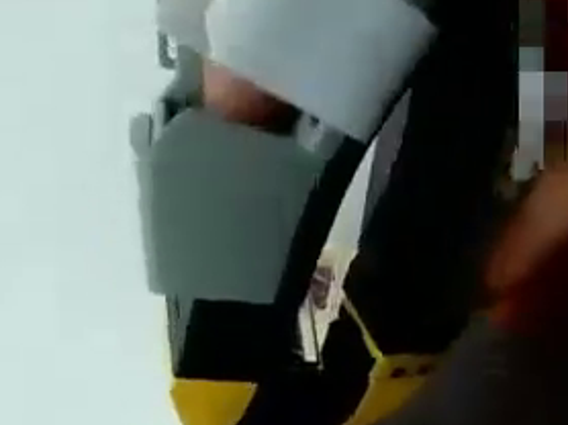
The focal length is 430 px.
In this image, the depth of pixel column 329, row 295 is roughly 37.3 cm.
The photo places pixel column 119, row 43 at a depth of 58.3 cm.
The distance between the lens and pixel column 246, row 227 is 6.9 cm.
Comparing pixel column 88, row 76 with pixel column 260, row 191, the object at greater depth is pixel column 88, row 76.
